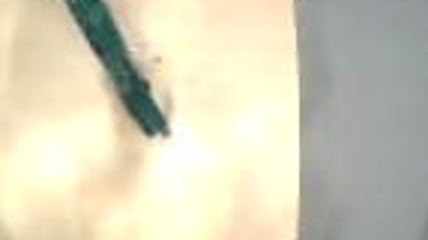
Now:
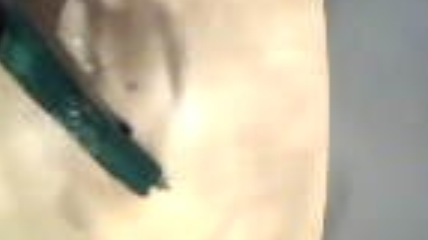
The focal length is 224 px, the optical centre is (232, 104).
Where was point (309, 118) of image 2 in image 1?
[284, 104]
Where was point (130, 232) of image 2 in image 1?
[132, 176]
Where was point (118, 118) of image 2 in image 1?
[142, 75]
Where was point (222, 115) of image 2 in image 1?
[218, 89]
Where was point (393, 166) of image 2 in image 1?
[375, 184]
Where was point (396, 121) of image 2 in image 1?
[375, 141]
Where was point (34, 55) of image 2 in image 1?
[102, 17]
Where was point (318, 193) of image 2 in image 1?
[294, 173]
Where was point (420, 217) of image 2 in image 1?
[403, 233]
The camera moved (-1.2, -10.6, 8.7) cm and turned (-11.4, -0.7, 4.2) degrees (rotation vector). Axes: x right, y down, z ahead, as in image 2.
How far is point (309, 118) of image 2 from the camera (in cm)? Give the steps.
In image 1: (284, 104)
Lens distortion: small
Without the rotation = (284, 104) rotated by (11.4, 0.7, -4.2) degrees = (286, 55)
Shift in y = 55 − 118 = -63 px
Pixels from centre = 55 − 104 = -49 px
Depth = (focal length × move down − pixels from centre × move ahead) ÷ shift = (224 × (-10.6) − (-49) × 8.7) ÷ (-63) = (-2374.4 − (-426.3)) ÷ (-63) = -1948.1 ÷ (-63) = 30.9 cm
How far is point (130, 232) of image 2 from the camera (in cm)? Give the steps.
In image 1: (132, 176)
Lens distortion: too large to triangulate
Depth by eye ≈ 24.4 cm
